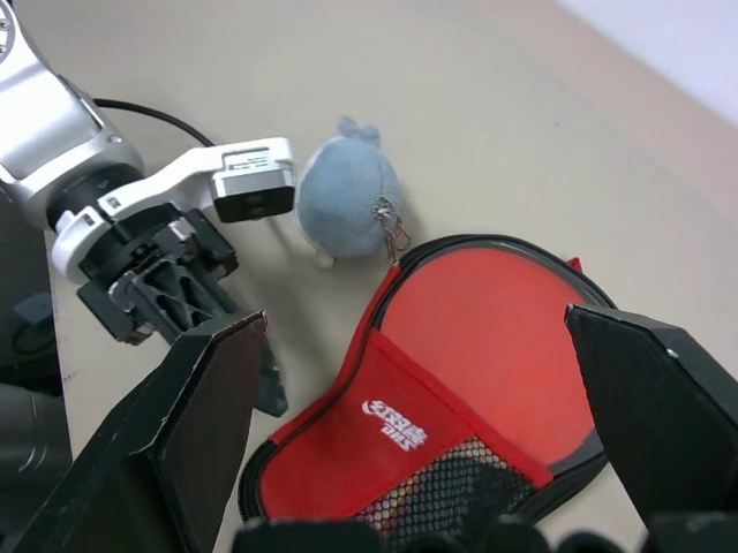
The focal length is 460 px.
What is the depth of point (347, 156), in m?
0.296
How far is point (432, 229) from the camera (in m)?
0.358
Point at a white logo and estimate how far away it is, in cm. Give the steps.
Pixel: (398, 429)
Opposite edges: (362, 404), (420, 444)
Size in pixels = sqrt((420 - 362)^2 + (444 - 404)^2) = 70 px
Real size ≈ 3.6 cm
Depth = focal length * real size / size in pixels = 460 * 3.6 / 70 = 23.7 cm
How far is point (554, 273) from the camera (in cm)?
33.0
